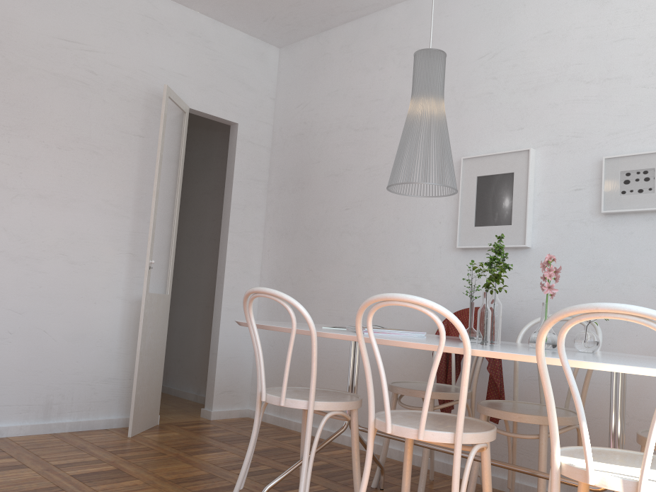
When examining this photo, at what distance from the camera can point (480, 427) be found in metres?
2.03

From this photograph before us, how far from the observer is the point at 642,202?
9.42 ft

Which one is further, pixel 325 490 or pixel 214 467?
pixel 214 467

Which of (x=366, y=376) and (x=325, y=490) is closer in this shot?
(x=366, y=376)

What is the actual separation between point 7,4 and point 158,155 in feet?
3.88

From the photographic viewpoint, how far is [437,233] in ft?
12.2

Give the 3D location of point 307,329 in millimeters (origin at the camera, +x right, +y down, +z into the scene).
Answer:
(-80, 324, 2434)

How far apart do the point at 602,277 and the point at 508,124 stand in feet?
3.28

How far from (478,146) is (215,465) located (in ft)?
7.45

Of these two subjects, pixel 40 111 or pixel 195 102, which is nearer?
pixel 40 111

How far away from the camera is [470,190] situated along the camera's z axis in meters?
3.53

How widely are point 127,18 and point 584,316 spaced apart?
145 inches

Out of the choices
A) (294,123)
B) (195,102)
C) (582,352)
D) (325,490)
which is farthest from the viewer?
(294,123)

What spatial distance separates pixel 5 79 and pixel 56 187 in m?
0.66

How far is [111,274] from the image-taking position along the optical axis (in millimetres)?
4029

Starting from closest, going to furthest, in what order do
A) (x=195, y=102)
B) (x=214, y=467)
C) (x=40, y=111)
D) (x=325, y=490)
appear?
(x=325, y=490), (x=214, y=467), (x=40, y=111), (x=195, y=102)

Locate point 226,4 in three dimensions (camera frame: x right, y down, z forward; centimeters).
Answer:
(-71, -168, 437)

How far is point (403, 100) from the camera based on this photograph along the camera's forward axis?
4044 mm

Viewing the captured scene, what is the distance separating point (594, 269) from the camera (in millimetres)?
3030

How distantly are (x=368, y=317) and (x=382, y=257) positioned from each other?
2.05 m

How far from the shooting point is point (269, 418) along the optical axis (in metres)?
4.57

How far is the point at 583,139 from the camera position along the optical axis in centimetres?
315

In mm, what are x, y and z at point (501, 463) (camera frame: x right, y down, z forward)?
(615, 771, 2225)
